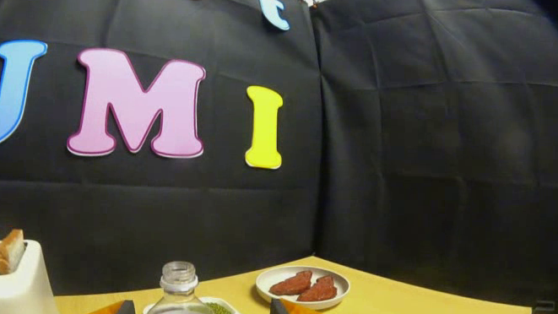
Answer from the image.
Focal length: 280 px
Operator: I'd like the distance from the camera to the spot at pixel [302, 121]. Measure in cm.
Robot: 105.5 cm.
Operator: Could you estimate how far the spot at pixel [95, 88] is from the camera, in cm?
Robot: Roughly 48.9 cm from the viewpoint.
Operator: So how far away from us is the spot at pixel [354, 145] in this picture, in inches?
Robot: It's roughly 44.2 in from the lens.
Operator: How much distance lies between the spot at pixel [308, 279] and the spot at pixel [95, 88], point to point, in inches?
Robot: My estimate is 26.2 in.
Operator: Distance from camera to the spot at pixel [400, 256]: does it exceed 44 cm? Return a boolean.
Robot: true
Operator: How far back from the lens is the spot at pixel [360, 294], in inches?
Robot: Roughly 19.4 in from the viewpoint.
